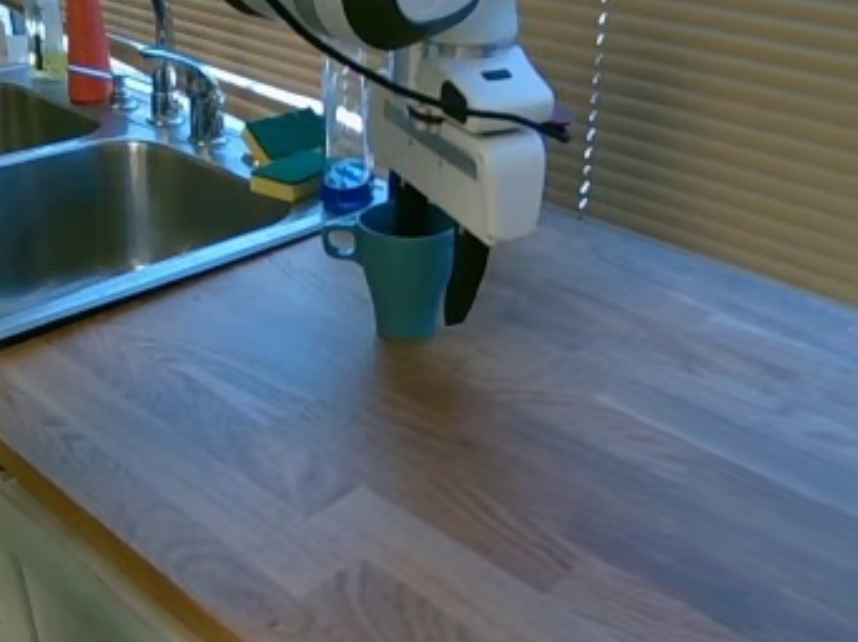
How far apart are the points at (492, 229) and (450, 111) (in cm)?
8.2
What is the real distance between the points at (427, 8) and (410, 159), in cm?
18.0
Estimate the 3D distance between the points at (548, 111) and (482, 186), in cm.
6.4
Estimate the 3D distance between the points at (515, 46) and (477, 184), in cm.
9.7
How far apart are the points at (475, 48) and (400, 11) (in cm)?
9.6
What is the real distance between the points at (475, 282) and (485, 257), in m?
0.023
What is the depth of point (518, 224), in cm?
66.6
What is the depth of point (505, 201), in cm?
65.3
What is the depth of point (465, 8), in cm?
59.7
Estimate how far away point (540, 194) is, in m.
0.663
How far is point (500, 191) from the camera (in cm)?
64.8
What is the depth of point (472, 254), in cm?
72.2
